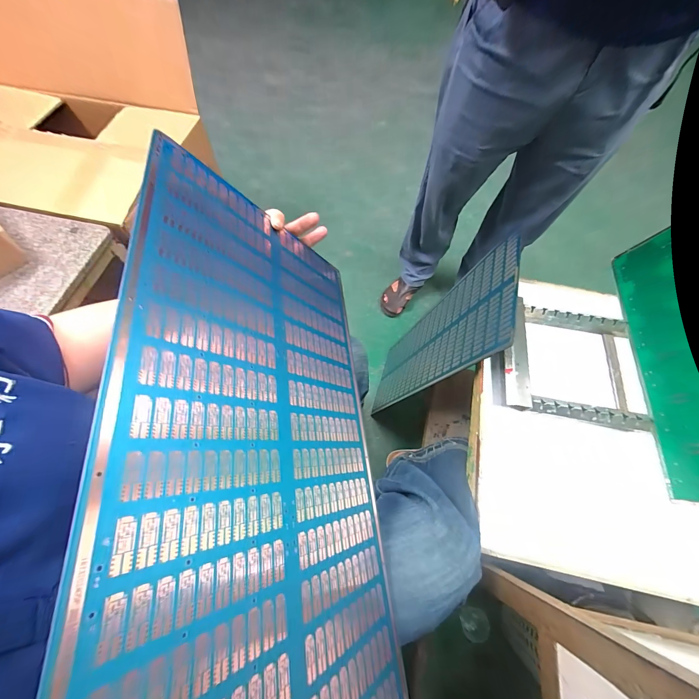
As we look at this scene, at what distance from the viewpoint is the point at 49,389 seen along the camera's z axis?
221 millimetres

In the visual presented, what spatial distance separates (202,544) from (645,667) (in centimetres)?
28.4

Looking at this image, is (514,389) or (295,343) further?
(514,389)

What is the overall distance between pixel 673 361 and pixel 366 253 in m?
0.98

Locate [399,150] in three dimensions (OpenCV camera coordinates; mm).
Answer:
(248, -987, 1468)

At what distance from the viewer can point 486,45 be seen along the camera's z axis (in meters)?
0.45

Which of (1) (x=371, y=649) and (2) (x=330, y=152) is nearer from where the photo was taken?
(1) (x=371, y=649)

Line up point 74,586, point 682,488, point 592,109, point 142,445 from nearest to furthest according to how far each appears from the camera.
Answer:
point 74,586, point 142,445, point 682,488, point 592,109

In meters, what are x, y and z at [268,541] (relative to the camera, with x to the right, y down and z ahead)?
(-0.056, 0.131, 0.202)

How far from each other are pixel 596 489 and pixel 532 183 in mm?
626

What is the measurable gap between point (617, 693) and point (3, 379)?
0.46m

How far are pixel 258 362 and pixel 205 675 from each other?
0.18 meters

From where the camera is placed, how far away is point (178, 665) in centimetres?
14.3

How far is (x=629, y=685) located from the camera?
19.3 cm

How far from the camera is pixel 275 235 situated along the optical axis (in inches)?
13.08

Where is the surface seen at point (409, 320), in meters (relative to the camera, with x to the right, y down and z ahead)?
(0.217, -0.106, 1.070)

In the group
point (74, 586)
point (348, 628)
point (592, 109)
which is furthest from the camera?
point (592, 109)

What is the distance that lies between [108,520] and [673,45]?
2.792 feet

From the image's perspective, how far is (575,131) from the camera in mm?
524

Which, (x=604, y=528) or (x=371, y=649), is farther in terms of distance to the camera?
(x=604, y=528)

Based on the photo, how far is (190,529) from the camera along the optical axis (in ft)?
0.55

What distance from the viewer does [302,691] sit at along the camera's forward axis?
186 mm

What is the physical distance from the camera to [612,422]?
1.448ft
